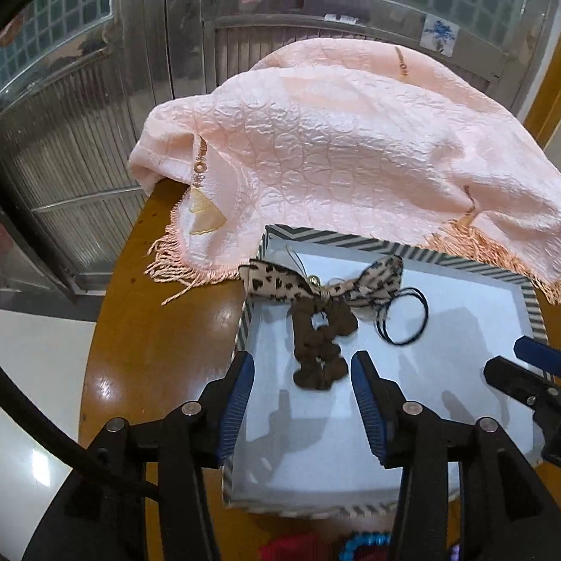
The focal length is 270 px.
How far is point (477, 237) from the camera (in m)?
0.30
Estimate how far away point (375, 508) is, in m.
0.14
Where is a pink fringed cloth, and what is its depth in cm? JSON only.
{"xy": [346, 142], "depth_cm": 22.9}
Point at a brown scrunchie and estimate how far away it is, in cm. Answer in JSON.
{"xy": [320, 345], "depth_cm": 19.2}
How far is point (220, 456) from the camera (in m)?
0.07
